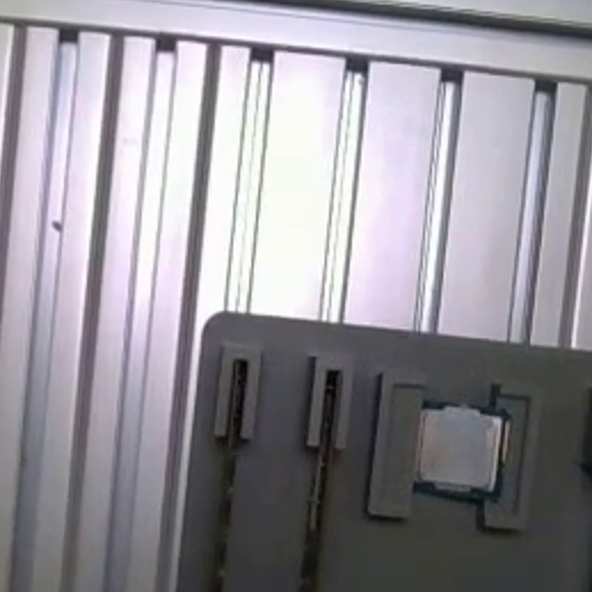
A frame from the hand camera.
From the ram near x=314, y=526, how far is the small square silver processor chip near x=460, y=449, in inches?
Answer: Straight line: 2.6 inches.
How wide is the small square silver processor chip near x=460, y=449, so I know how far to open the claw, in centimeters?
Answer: Close to 3.2 centimeters.
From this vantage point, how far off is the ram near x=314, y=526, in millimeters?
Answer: Its depth is about 366 millimeters.
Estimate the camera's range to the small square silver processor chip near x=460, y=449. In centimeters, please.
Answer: The depth is 36.0 centimeters.
